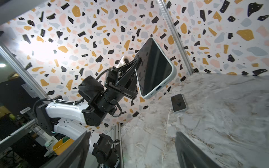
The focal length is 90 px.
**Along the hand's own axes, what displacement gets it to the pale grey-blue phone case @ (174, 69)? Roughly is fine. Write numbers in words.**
right by two inches, then up by two inches, then forward by three inches

